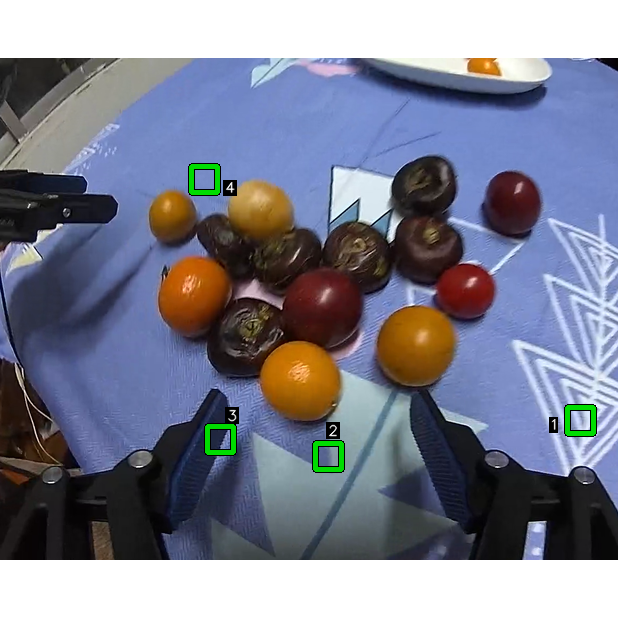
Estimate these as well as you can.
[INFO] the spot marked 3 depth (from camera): 110 millimetres.
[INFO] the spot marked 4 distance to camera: 258 millimetres.
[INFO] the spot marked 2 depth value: 143 millimetres.
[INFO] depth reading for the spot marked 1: 120 millimetres.
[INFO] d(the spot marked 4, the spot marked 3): 225 millimetres.
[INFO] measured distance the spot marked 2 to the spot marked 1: 135 millimetres.
